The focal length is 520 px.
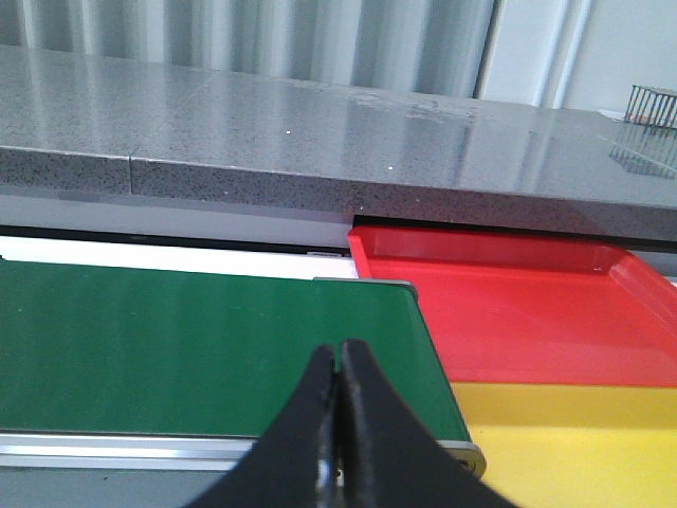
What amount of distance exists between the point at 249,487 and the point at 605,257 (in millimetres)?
613

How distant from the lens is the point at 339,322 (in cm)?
33.8

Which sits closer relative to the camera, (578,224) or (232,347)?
(232,347)

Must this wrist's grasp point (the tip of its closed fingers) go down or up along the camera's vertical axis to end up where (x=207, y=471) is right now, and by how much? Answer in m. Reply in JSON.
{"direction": "down", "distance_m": 0.077}

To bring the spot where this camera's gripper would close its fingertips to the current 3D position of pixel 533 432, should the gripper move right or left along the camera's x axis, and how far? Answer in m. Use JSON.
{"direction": "right", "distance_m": 0.134}

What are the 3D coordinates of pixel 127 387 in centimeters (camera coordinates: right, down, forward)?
(-10.5, 7.4, 26.6)

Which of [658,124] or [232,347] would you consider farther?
[658,124]

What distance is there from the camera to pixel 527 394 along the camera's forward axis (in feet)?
1.196

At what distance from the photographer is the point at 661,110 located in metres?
1.036

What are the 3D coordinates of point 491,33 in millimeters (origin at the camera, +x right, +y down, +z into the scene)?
(318, -425, 1071)

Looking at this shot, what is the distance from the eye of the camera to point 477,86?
111.6 centimetres

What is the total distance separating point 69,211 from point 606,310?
1.812 ft

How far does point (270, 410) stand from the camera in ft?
0.865

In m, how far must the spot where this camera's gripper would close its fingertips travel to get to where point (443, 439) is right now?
0.164

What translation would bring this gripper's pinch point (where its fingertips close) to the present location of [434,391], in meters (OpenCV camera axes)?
(0.052, 0.051, 0.172)

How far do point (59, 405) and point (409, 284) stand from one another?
0.785ft

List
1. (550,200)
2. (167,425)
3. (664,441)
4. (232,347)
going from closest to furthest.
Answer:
(167,425) → (232,347) → (664,441) → (550,200)

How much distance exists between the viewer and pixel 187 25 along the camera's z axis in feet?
3.539

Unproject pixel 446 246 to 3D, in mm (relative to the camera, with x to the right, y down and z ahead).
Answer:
(122, 5, 571)

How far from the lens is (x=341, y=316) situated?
0.343 metres

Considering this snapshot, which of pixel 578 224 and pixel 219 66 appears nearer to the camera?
pixel 578 224

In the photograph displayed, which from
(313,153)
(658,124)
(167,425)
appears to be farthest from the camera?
(658,124)

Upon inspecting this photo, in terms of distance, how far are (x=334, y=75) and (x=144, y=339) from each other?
0.895m

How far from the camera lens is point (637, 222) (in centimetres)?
56.7

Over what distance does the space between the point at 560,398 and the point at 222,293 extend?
246 mm

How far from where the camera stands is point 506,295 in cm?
53.3

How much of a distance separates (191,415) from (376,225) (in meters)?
0.341
